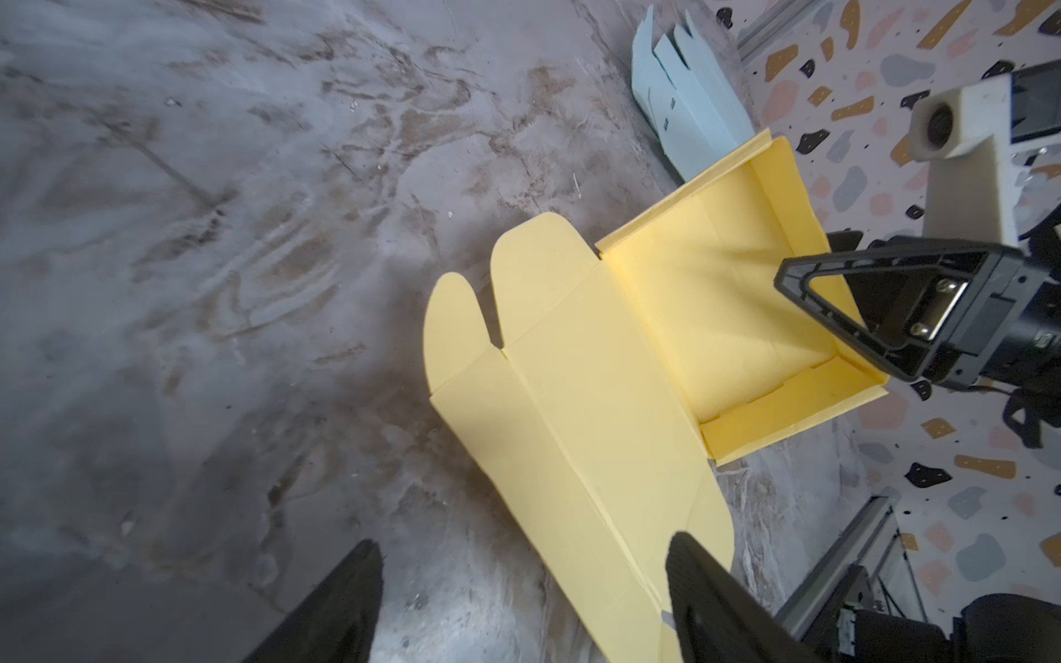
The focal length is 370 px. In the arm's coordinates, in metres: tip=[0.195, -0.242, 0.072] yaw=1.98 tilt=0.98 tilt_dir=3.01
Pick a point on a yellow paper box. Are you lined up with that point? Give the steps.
Yellow paper box: at (661, 364)
Going straight down, the gripper lands at: (417, 539)
Offset right in the picture ≈ 0.146 m
Offset up in the picture ≈ 0.085 m
Picture right, in the arm's axes = (cos(yaw), sin(yaw)) = (cos(1.98), sin(1.98)) = (-0.398, 0.917)
Picture up, in the arm's axes = (-sin(yaw), cos(yaw)) = (-0.917, -0.398)
Move = offset right × picture right + offset up × picture up = 0.146 × (-0.398, 0.917) + 0.085 × (-0.917, -0.398) = (-0.136, 0.100) m
Target = tip + move = (0.195, -0.242) + (-0.136, 0.100) = (0.059, -0.142) m
Distance to move = √((-0.136)² + 0.100²) = 0.169 m
Lined up (within 0.02 m)? 0.169 ≥ 0.02, so no
